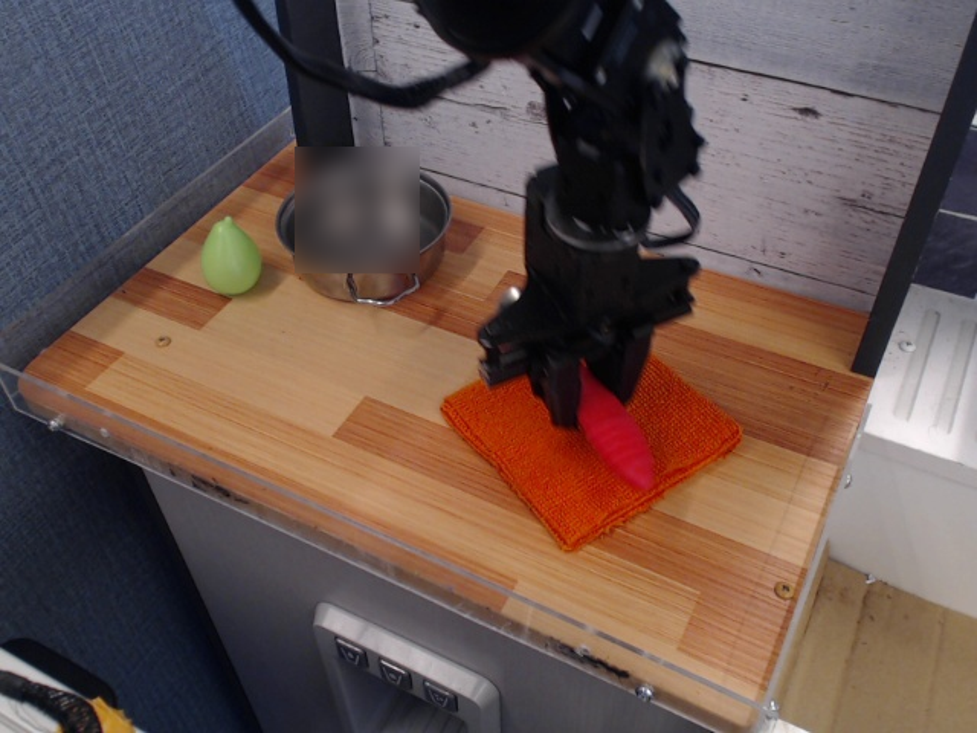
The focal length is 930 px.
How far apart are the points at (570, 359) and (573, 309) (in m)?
0.024
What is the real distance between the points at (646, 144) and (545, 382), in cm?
12.0
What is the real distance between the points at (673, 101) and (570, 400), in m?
0.144
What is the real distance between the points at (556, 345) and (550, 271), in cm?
3.1
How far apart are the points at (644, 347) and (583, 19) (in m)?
0.173
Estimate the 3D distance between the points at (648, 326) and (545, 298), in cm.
4.7
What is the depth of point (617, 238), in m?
0.341
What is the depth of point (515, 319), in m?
0.377
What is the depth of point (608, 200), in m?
0.332
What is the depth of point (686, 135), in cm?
32.9
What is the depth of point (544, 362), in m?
0.386
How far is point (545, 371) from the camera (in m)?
0.388
